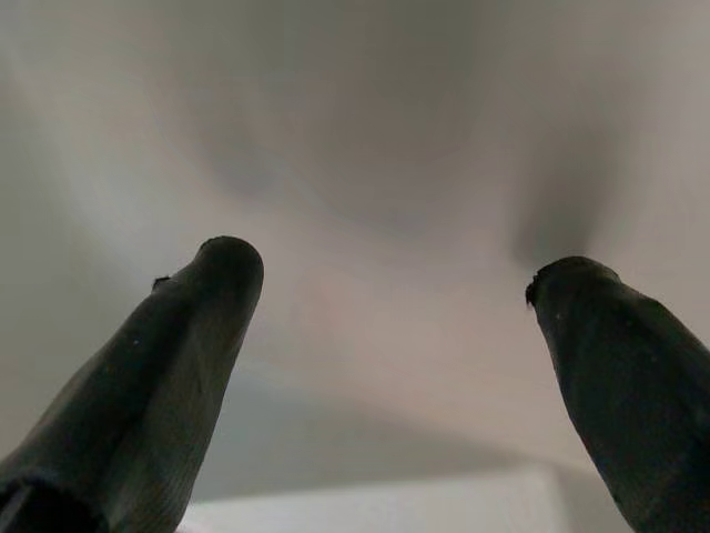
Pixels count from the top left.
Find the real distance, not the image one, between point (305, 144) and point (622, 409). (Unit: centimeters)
7.5 centimeters

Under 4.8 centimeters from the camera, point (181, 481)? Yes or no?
no

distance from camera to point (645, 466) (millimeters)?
65 millimeters

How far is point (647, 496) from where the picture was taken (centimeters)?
6.4 centimeters

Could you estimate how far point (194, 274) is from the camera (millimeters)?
80 millimeters

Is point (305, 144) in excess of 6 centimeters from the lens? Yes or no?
yes

